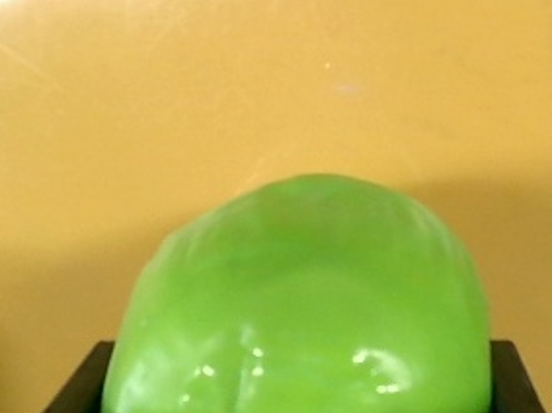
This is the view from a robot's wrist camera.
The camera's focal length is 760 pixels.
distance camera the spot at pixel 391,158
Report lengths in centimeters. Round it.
Along the camera's viewing axis, the spot at pixel 391,158 is 21 centimeters out.
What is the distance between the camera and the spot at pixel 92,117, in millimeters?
The spot at pixel 92,117 appears at a camera distance of 215 millimeters.
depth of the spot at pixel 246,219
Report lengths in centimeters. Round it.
The spot at pixel 246,219 lies at roughly 15 centimeters from the camera.
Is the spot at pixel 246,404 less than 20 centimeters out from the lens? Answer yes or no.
Yes
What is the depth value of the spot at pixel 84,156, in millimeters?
The estimated depth of the spot at pixel 84,156 from the camera is 217 millimeters.
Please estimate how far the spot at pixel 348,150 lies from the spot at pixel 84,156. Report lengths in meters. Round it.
Measured point to point, the spot at pixel 348,150 and the spot at pixel 84,156 are 0.07 meters apart.
